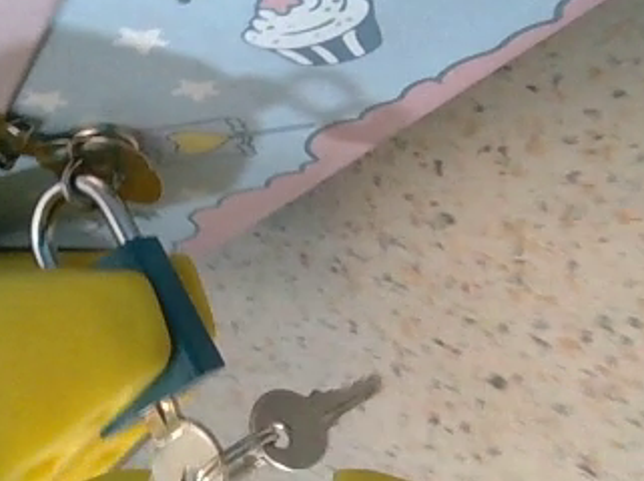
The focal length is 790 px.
the key @ (x=183, y=463) z distance from camera	4.8 inches.
the surface at (x=544, y=281) camera depth	6.4 inches.
the surface at (x=1, y=283) depth	4.3 inches.
distance from the key @ (x=183, y=463) to the padlock @ (x=169, y=311)	1.0 inches.
camera distance the surface at (x=231, y=265) minus the padlock @ (x=169, y=311)	5.2 inches.
3D distance between the surface at (x=231, y=265) and the surface at (x=504, y=249)	4.2 inches.
the surface at (x=504, y=249) z distance from camera	6.6 inches.
